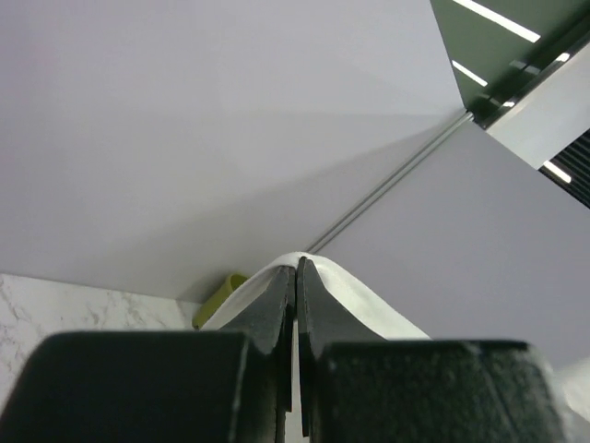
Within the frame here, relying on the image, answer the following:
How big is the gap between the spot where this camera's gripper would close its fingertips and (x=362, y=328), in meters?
0.071

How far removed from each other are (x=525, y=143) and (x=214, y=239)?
1.183 m

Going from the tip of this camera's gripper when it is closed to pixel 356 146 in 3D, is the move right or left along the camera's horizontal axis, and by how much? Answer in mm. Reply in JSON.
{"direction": "right", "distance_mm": 140}

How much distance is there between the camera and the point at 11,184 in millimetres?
567

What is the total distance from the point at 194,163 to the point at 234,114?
0.125 meters

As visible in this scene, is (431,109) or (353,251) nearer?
(431,109)

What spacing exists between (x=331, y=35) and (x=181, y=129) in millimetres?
315

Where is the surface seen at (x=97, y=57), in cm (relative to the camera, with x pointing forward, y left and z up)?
(49.6, 28.2, 22.9)

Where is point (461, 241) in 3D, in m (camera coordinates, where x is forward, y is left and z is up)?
(0.935, -0.419, -0.048)

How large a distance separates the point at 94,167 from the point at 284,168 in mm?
384

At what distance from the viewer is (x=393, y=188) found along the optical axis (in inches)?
41.91

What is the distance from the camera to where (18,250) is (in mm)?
659

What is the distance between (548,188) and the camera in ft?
2.860

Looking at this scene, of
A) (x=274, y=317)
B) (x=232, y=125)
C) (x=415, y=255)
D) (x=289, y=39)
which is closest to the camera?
(x=274, y=317)

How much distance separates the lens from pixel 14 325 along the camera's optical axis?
62.9cm

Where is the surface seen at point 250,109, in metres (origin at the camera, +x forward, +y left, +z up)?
(0.674, 0.093, 0.212)

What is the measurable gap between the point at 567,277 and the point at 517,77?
670 mm

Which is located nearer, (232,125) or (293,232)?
(232,125)

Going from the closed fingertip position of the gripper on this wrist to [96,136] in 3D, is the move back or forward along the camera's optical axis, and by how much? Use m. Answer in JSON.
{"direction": "forward", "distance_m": 0.425}

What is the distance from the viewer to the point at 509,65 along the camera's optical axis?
1.128 metres

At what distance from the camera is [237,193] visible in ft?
2.678

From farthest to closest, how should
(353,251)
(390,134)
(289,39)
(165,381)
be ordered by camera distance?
(353,251) → (390,134) → (289,39) → (165,381)

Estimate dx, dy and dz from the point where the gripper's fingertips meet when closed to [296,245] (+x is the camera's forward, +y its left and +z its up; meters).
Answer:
(0.948, 0.010, -0.051)

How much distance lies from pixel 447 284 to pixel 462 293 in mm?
41

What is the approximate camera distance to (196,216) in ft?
2.655

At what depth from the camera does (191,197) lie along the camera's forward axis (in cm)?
76.3

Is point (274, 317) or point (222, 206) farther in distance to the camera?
point (222, 206)
